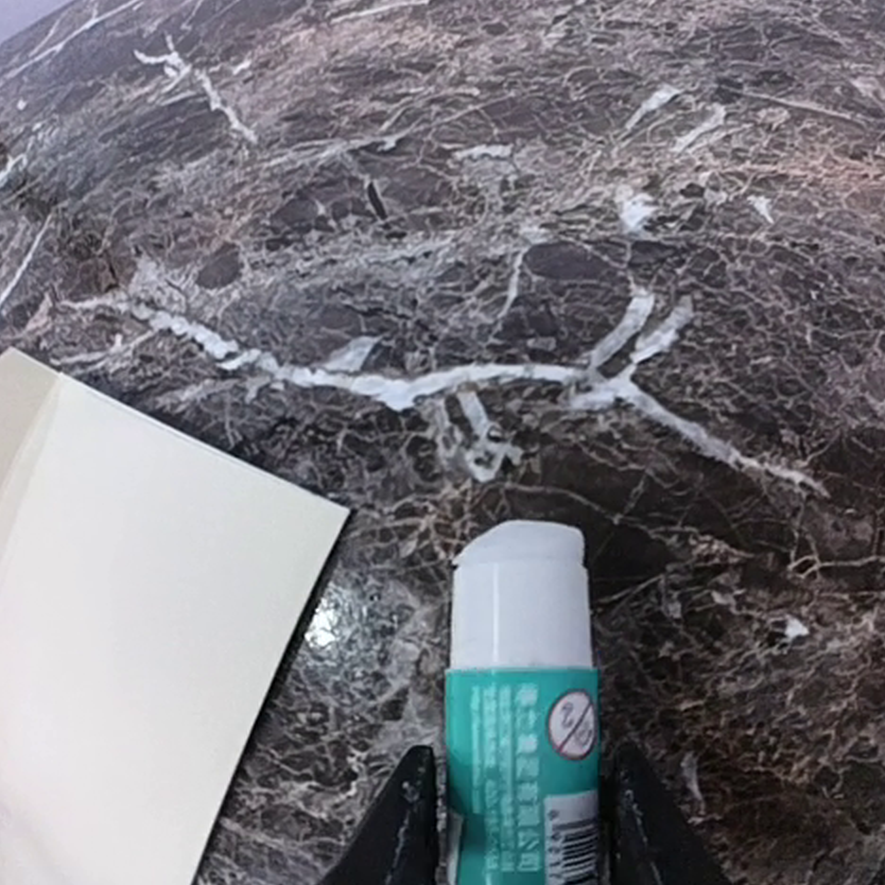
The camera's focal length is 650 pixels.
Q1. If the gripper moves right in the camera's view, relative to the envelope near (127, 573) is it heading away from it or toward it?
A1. Away from it

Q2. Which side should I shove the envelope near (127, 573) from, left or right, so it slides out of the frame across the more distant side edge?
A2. Left

